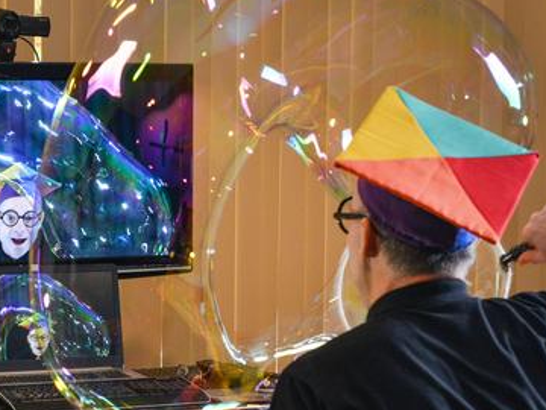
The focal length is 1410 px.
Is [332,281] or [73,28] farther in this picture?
[73,28]

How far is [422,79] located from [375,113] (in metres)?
0.42

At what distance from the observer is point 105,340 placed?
90.7 inches

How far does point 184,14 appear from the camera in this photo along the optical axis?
1838 mm

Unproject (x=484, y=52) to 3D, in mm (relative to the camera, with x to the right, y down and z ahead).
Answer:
(283, -204, 1897)

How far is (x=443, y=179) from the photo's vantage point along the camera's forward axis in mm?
1376

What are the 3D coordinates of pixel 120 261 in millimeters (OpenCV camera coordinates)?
(-270, 101, 2480)

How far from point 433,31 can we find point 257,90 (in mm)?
246

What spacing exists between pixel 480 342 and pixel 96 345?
3.32ft

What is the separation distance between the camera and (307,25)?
6.10ft

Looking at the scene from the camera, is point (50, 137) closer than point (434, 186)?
No

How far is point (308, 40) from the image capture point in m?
1.86

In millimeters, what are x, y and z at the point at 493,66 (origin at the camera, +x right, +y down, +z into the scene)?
(295, -186, 1896)

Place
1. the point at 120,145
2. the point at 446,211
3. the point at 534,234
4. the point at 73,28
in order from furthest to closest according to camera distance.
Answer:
1. the point at 73,28
2. the point at 120,145
3. the point at 534,234
4. the point at 446,211

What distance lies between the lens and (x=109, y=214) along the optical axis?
2194 millimetres

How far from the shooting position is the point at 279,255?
233 centimetres

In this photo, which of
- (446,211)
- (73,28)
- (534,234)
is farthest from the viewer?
(73,28)

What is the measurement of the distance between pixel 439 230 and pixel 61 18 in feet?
7.05

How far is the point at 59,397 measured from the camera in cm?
246

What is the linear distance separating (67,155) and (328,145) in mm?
367

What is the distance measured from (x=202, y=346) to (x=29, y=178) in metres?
0.87

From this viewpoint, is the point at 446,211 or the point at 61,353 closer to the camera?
the point at 446,211

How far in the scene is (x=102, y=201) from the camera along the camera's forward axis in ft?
6.98
